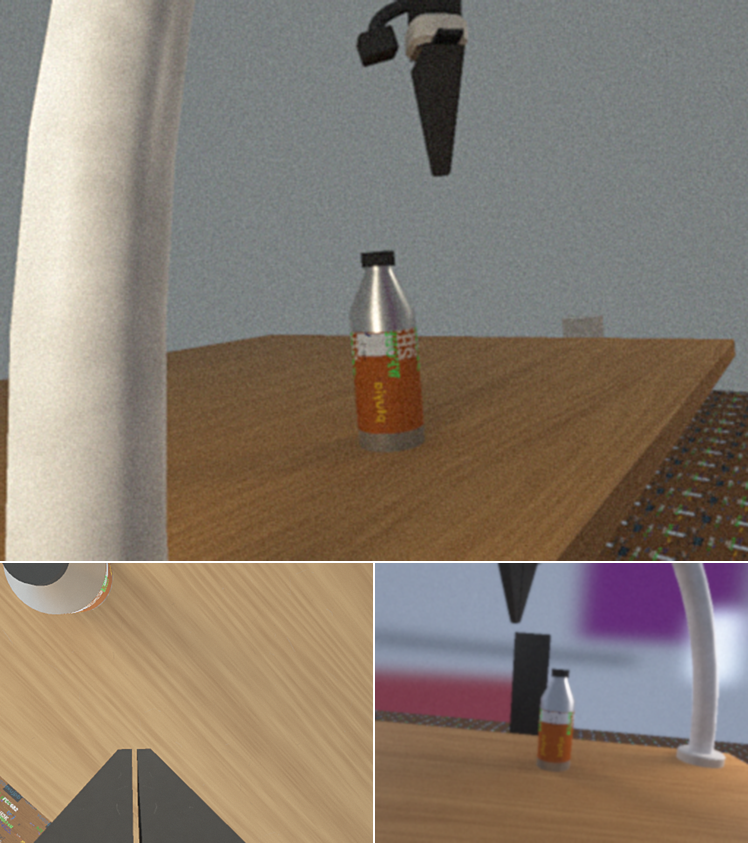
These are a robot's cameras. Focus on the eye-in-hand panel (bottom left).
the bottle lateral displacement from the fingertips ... Left by 3.6 cm.
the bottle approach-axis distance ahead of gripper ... 10.4 cm.
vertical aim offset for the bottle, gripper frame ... Up by 5.5 cm.
